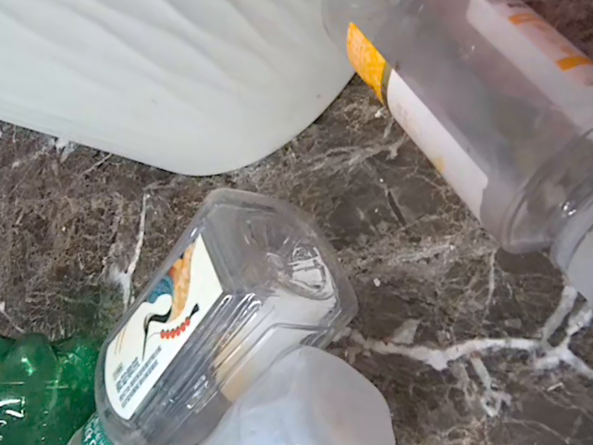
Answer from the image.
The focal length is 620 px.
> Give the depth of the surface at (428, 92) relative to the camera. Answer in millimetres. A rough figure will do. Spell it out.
One hundred ninety-eight millimetres
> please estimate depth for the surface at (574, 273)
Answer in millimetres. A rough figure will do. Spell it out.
One hundred seventy-two millimetres
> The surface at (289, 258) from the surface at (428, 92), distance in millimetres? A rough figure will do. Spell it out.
Seventy-seven millimetres
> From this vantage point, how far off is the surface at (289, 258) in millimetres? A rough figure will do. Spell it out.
Two hundred thirty-four millimetres
